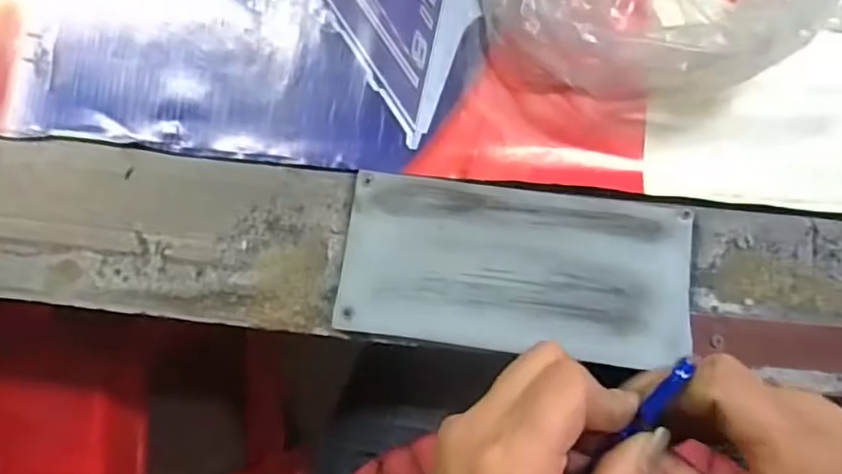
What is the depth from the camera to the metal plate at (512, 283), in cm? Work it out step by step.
Edge pixels: (344, 252), (689, 292)
Real size parallel to the image plane ≈ 20.1 cm
Apparent size = √((689 - 344)² + (292 - 252)²) = 347 px
Focal length ≈ 620 px
Depth = focal length × real size / apparent size = 620 × 20.1 / 347 = 35.9 cm
